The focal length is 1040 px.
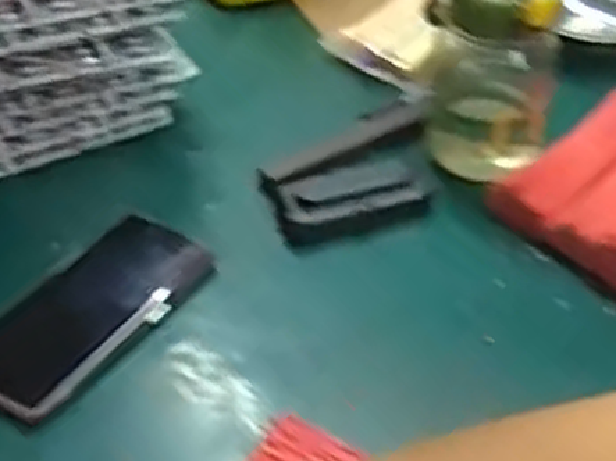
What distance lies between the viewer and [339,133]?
79.0cm

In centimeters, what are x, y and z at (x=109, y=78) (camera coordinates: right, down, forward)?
(-14.2, -11.0, 76.7)

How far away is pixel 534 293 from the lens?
66.7 cm

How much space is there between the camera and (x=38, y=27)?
0.723 meters

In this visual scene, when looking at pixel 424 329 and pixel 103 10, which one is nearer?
pixel 424 329

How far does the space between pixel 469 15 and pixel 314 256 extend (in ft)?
0.637

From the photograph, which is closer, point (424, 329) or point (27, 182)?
point (424, 329)

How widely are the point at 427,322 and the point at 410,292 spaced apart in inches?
0.99

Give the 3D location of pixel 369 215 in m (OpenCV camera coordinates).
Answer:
(0.042, -0.010, 0.716)

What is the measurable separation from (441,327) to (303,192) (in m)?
0.135

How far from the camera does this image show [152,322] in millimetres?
657

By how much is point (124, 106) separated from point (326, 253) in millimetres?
197

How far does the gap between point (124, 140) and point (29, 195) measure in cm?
7.9

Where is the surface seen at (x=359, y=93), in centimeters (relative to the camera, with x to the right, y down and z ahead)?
(4.2, -11.0, 83.0)

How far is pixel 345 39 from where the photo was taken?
84.0cm

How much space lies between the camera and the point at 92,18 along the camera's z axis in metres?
0.733

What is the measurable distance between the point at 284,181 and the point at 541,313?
206mm

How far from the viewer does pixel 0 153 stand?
0.766m

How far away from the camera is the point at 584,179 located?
2.344ft

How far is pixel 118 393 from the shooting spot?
644 mm
